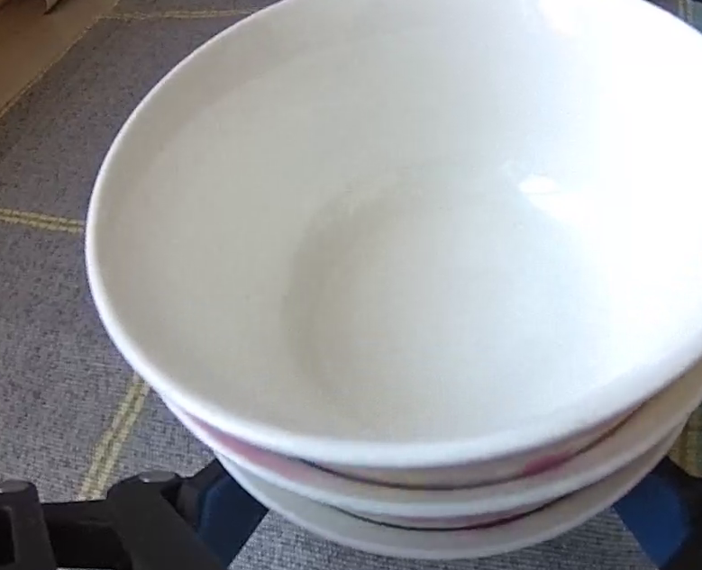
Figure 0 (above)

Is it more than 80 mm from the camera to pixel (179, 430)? Yes.
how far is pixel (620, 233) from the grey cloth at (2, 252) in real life They're about 218 mm apart.
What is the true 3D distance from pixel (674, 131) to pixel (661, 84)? Just about 9 mm.
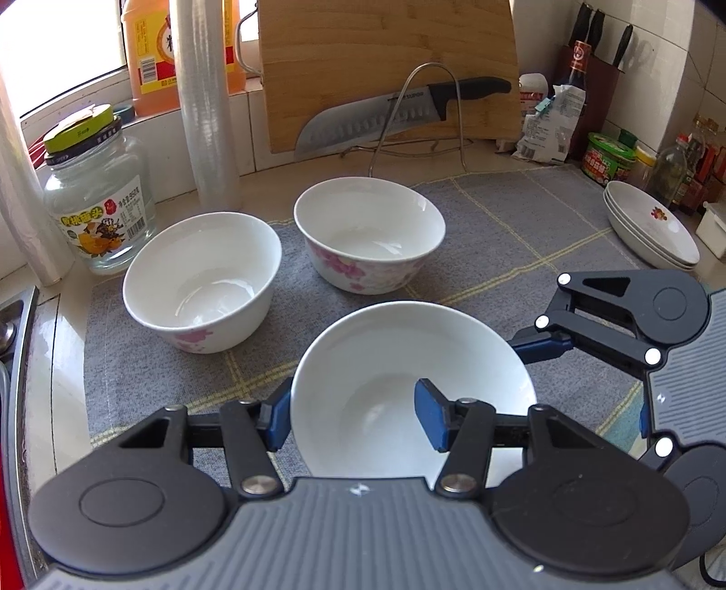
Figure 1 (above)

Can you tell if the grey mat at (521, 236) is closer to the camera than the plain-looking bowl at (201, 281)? No.
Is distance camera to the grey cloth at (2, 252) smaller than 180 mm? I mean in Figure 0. No.
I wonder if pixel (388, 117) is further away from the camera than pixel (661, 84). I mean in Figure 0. Yes.
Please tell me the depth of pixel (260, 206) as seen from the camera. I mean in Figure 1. Close to 336 mm.
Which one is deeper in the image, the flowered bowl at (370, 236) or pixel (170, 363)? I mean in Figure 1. The flowered bowl at (370, 236) is the farther one.
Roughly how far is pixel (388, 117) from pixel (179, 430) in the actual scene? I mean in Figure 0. 96 mm
